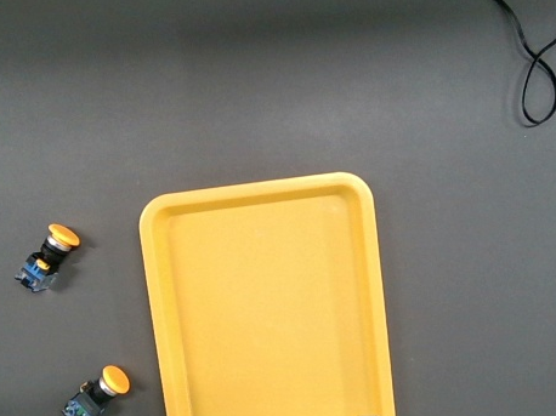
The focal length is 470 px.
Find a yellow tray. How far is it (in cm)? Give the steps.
Location: (266, 320)
Edge pixels: (155, 339), (385, 311)
Size in pixels = sqrt((385 - 155)**2 + (339 - 311)**2) = 232 px
True size ~ 27.0 cm
Distance from the camera = focal length * true size / size in pixels = 470 * 27.0 / 232 = 54.7 cm
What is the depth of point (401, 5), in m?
0.532
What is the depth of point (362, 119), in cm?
54.5
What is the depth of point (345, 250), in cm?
55.8
